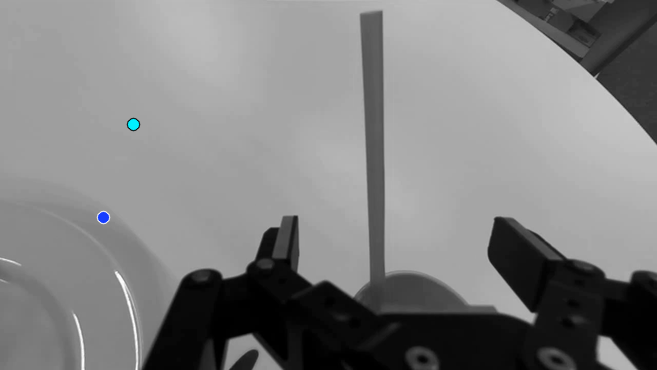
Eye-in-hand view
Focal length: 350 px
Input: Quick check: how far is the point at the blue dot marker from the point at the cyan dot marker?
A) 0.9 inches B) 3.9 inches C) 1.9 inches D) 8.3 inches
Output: B) 3.9 inches
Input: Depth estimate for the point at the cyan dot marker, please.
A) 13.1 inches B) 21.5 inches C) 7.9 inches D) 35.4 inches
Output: A) 13.1 inches
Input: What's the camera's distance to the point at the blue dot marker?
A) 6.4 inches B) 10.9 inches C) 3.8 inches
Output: B) 10.9 inches
